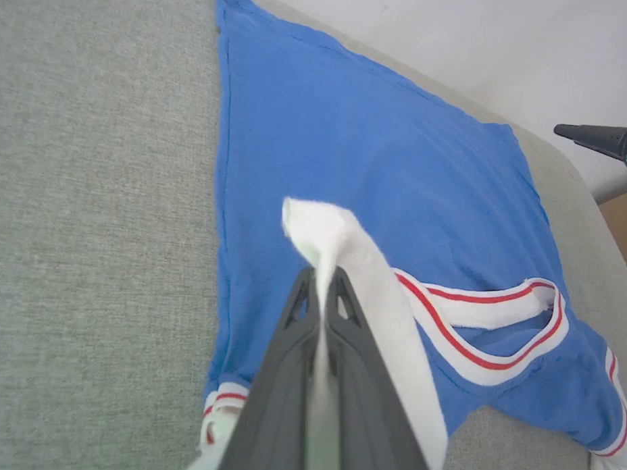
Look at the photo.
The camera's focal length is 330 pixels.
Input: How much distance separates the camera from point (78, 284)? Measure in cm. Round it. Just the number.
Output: 14
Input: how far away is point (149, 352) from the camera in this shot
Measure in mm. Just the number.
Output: 141
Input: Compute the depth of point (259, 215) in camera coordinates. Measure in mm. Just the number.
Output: 185
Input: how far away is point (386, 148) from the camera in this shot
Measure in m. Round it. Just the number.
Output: 0.27
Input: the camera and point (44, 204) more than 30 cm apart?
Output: No.
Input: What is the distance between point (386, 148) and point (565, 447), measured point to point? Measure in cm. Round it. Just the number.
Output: 28
